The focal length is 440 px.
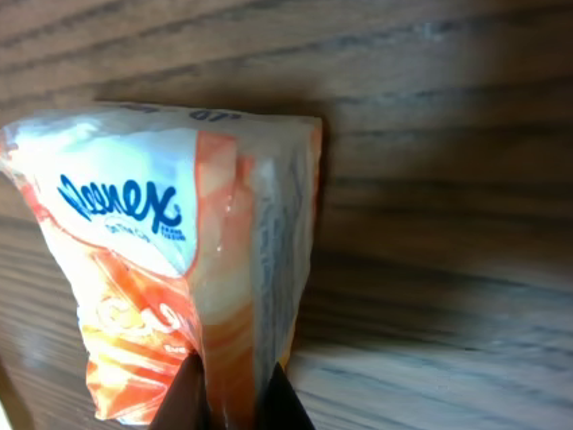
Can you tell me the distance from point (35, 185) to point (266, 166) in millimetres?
40

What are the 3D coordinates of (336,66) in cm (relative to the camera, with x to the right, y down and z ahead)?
(0.8, -2.4, 7.3)

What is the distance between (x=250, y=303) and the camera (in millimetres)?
69

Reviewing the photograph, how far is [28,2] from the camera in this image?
87 millimetres

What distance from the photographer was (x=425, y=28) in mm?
66

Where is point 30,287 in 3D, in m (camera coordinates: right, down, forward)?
(-0.082, 0.023, 0.133)

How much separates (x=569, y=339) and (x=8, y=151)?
0.332 feet

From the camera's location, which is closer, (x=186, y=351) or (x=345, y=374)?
(x=186, y=351)

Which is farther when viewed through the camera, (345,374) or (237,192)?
(345,374)

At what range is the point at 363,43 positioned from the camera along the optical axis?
0.070 m

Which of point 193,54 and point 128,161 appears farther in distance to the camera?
point 193,54

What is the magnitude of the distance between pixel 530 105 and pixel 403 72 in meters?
0.018

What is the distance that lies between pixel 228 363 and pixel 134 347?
0.025 m

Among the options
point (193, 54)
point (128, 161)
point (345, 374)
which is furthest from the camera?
point (345, 374)

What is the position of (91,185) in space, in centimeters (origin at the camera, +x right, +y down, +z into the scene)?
(-2.9, -0.4, 6.2)

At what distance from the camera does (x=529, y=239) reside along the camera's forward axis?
0.074 m

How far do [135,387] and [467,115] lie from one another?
8.2 centimetres

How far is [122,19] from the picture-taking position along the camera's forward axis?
8.2 centimetres

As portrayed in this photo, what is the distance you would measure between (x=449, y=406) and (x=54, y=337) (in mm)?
121

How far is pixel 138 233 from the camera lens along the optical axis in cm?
6.3

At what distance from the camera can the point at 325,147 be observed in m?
0.079

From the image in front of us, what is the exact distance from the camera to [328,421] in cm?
10.9

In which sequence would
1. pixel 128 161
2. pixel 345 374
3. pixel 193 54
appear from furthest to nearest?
pixel 345 374 > pixel 193 54 > pixel 128 161
